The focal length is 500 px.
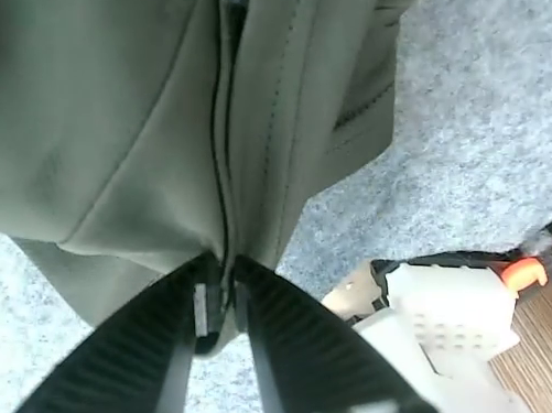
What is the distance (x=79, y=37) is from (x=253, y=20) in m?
0.043

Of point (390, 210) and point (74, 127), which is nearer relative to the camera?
point (74, 127)

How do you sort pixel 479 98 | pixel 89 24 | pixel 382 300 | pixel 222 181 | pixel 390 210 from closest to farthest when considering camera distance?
pixel 89 24 → pixel 222 181 → pixel 479 98 → pixel 390 210 → pixel 382 300

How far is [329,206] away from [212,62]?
0.076 meters

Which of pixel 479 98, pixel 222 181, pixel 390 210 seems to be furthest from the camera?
pixel 390 210

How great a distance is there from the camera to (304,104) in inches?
5.26

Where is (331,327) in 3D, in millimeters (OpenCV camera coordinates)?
(11, 25, 104)

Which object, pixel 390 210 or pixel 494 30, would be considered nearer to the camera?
pixel 494 30

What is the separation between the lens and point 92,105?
0.128 metres

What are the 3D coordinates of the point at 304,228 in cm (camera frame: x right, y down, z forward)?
(1.1, 0.8, 18.7)

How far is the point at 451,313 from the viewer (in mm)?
217

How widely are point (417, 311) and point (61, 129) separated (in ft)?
0.507

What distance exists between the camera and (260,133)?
0.136 m

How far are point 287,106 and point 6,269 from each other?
109 mm

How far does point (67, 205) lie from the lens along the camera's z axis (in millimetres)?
141

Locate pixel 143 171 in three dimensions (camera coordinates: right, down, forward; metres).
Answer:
(-0.038, -0.010, 0.139)

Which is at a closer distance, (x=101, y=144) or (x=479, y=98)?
(x=101, y=144)

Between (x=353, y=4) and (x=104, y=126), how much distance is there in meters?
0.072

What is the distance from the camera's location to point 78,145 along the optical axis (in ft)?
0.440

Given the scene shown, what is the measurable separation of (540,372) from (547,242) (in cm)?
17.3

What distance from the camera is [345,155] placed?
0.153m

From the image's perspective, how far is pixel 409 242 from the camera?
205 mm

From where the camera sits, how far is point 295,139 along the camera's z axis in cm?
13.9
